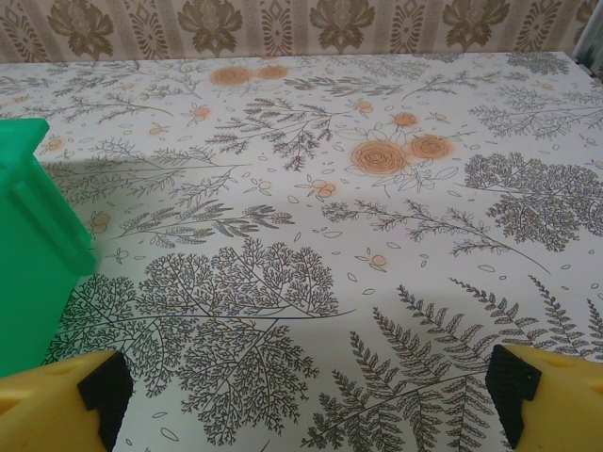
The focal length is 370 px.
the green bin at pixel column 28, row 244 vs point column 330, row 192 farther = point column 330, row 192
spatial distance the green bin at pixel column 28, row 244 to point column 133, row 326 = 0.060 meters
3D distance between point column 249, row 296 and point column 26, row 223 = 0.106 meters
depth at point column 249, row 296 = 0.194 meters
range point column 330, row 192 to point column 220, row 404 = 0.143 meters
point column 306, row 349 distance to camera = 0.174 meters
